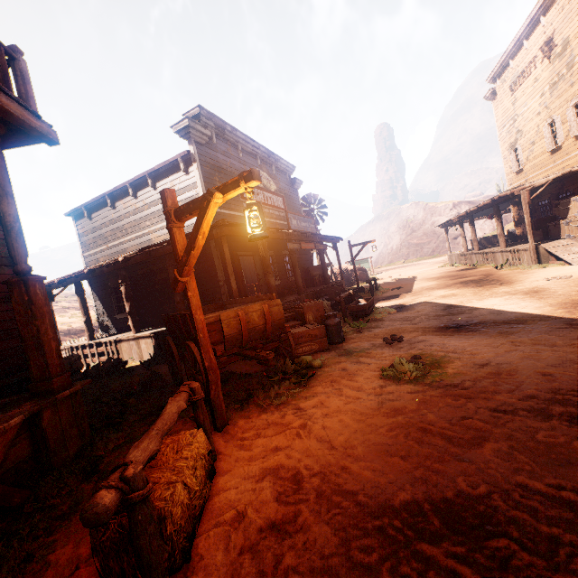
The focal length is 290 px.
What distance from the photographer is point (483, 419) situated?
303cm

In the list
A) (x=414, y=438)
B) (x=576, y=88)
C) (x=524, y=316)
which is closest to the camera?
(x=414, y=438)

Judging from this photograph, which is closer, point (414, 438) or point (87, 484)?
point (414, 438)

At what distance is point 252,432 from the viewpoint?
376cm

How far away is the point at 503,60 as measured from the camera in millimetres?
18625

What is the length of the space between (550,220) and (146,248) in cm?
2023

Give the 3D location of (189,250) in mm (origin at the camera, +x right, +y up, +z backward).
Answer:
(-1241, 477, -3594)

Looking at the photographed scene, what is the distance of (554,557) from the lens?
166 cm

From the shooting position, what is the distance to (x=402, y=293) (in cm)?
1381

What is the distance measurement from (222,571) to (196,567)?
226mm

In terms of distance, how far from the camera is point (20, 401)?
392 centimetres

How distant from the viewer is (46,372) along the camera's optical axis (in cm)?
398

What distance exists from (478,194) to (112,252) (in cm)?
8652

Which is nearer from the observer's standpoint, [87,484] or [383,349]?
[87,484]

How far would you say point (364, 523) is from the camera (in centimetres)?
212

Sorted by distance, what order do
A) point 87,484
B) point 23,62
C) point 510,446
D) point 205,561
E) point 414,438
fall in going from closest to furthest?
point 205,561
point 510,446
point 414,438
point 87,484
point 23,62

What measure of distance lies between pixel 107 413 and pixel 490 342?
7224 mm

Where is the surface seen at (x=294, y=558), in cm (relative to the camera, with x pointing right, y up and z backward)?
(4, -183, -196)

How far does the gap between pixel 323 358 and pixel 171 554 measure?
4.52 metres

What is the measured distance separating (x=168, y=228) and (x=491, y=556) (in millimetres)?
4327

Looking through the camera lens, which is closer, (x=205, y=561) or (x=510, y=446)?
(x=205, y=561)

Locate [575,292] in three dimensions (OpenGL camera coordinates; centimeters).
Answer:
(732, -8, -738)

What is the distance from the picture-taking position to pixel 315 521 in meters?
2.23
